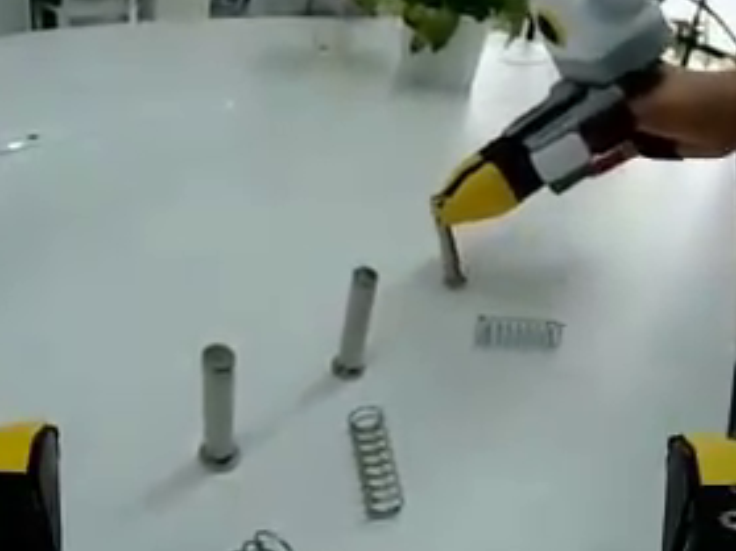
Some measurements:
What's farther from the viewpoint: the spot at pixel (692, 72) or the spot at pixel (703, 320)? the spot at pixel (703, 320)
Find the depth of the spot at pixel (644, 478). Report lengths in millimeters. 232 mm
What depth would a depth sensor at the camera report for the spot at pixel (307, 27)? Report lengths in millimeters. 1275 mm
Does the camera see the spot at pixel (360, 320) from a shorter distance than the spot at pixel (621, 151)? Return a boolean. true
